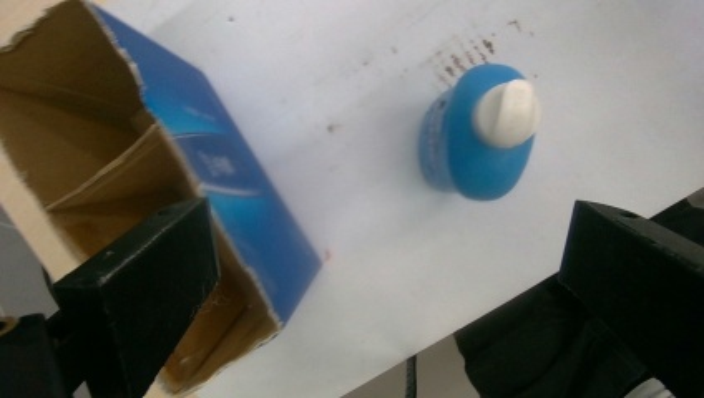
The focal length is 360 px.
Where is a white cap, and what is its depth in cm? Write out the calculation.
Pixel: (507, 111)
Opposite edges: (496, 86), (517, 145)
Apparent size = √((517 − 496)² + (145 − 86)²) = 63 px
Real size ≈ 3.3 cm
Distance from the camera = focal length × real size / apparent size = 360 × 3.3 / 63 = 18.9 cm
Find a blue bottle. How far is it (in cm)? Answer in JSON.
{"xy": [482, 116], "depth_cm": 18.8}
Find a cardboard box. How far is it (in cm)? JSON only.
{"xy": [102, 155], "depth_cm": 31.5}
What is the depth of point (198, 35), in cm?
38.1
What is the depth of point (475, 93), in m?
0.20
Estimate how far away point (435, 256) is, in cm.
38.4
